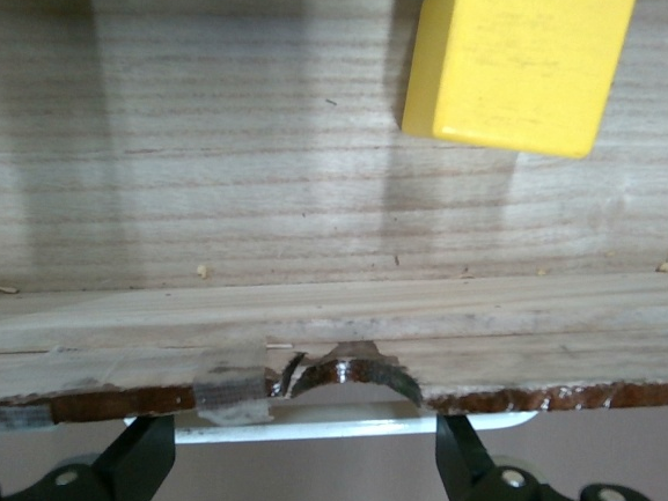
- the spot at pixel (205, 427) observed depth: 162 mm
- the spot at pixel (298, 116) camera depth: 196 mm
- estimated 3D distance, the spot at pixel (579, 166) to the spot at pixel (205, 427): 200 mm
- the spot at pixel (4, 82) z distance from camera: 184 mm
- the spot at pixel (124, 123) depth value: 191 mm
